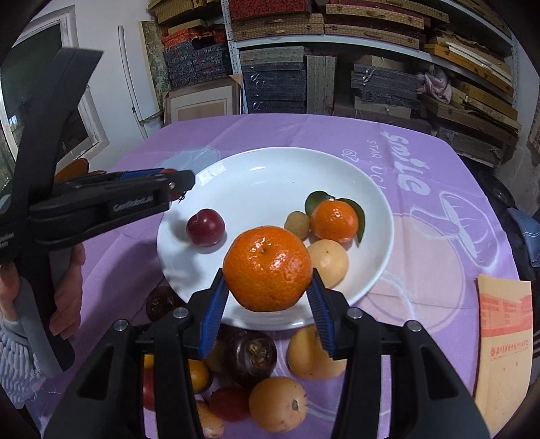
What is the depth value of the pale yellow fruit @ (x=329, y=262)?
6.4 in
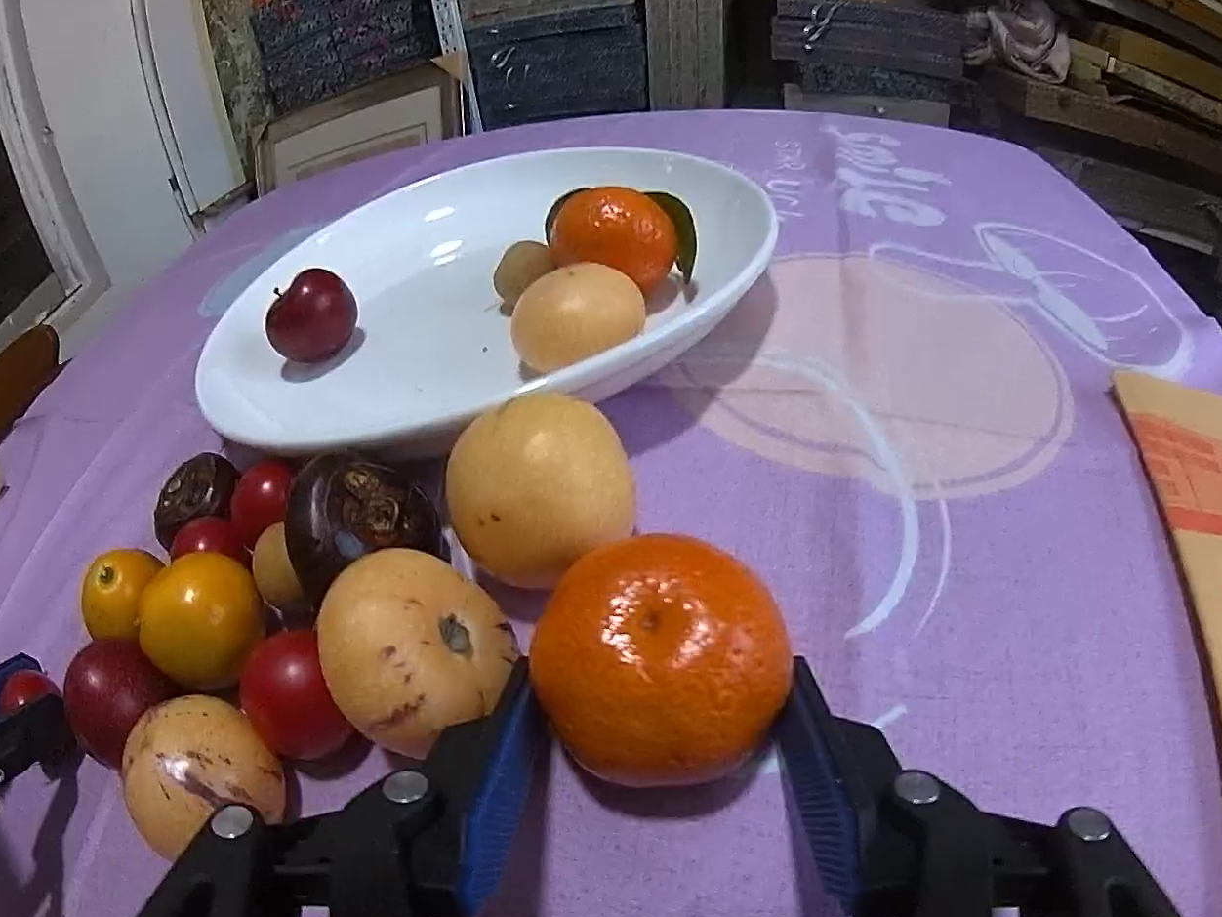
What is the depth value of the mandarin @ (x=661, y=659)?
3.7 in
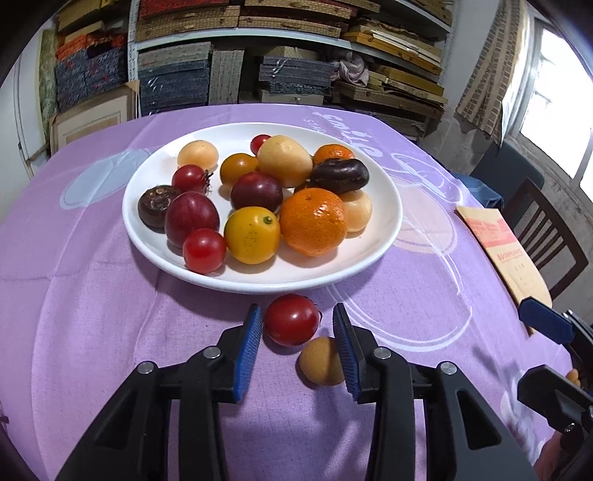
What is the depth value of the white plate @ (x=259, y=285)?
4.5 in
